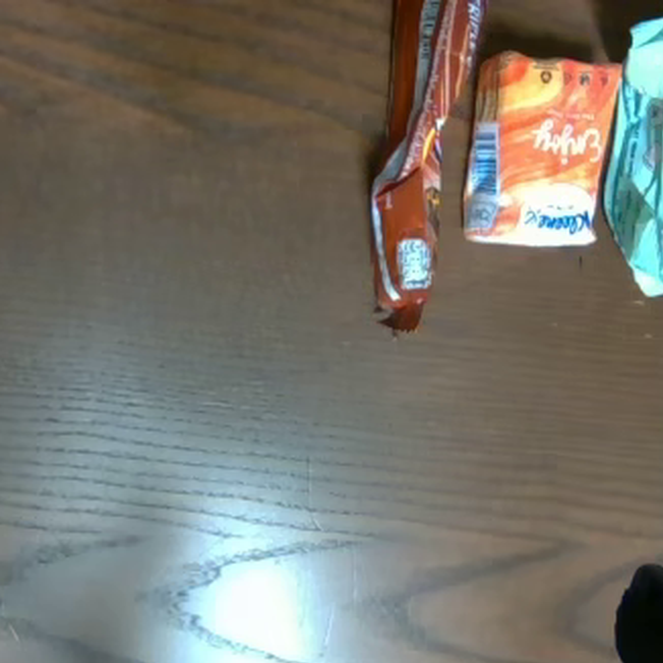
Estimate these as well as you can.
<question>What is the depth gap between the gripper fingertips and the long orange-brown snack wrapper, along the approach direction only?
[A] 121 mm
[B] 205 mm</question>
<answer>B</answer>
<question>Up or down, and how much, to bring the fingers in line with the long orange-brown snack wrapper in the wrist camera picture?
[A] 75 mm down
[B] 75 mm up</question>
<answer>B</answer>
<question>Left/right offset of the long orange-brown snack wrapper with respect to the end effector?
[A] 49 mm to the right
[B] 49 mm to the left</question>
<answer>A</answer>
